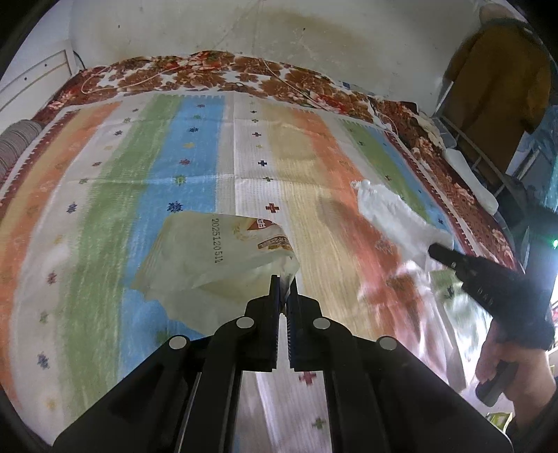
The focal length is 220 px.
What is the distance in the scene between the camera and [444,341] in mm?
256

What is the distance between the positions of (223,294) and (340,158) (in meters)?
0.456

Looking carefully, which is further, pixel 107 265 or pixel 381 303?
pixel 381 303

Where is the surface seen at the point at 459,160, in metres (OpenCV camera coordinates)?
(0.920, -0.367, 0.781)

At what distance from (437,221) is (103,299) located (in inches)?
27.40

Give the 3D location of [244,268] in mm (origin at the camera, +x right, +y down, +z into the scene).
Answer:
(-20, 20, 111)

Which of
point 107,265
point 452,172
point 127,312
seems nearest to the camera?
point 127,312

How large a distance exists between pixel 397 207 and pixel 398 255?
0.160 m

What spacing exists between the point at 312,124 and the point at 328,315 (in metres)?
0.527

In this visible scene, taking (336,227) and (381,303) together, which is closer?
(381,303)

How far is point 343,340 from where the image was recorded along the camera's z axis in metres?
0.063

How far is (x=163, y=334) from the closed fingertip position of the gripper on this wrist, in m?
0.154

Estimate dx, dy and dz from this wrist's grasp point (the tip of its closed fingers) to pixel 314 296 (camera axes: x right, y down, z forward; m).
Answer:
(0.041, 0.048, 0.127)

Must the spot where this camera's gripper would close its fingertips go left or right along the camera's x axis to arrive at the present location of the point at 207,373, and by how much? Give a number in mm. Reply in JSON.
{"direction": "left", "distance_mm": 21}

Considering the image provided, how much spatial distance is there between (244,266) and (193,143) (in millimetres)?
363

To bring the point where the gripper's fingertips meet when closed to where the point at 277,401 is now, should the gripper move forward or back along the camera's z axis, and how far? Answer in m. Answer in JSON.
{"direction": "forward", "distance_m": 0.037}

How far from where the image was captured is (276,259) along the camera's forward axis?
118 millimetres

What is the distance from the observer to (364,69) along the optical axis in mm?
787

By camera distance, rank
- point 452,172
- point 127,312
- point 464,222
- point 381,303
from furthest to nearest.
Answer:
point 452,172
point 464,222
point 381,303
point 127,312

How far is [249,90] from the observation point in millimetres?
628

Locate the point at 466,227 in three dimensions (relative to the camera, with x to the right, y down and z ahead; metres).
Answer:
(0.602, -0.010, 0.509)

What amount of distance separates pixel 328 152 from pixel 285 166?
0.481 feet

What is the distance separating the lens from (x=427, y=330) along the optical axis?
26.5 centimetres

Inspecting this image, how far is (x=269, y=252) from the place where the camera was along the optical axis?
0.119m

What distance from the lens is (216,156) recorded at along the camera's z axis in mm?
367

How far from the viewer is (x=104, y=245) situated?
21.1 cm
